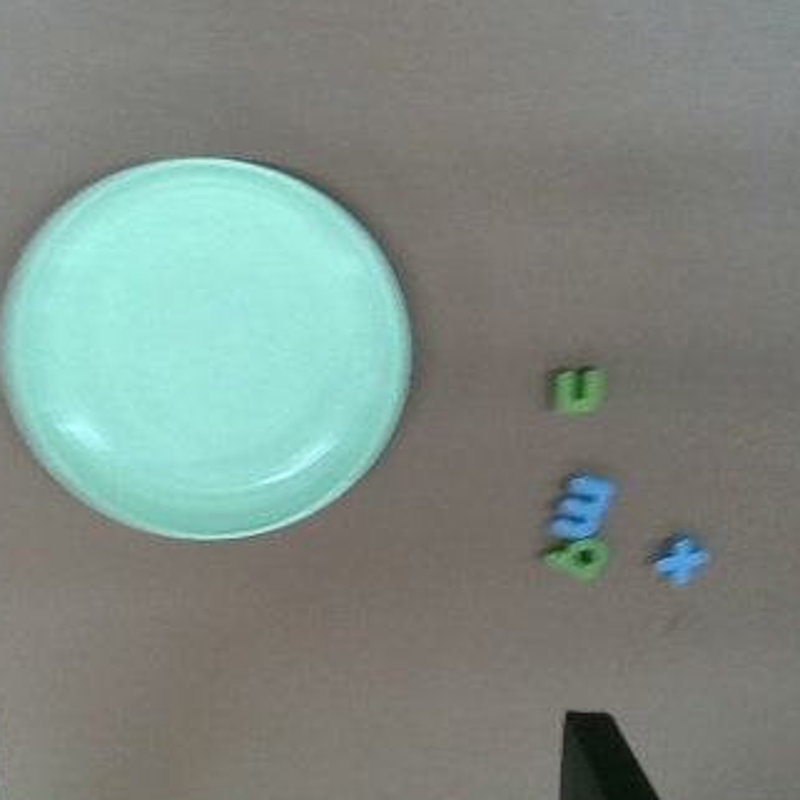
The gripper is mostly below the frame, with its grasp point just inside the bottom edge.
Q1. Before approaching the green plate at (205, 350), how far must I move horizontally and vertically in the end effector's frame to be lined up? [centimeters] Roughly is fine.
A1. Left by 6 cm; up by 6 cm

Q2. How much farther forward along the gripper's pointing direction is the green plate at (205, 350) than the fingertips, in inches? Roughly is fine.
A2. 14 in

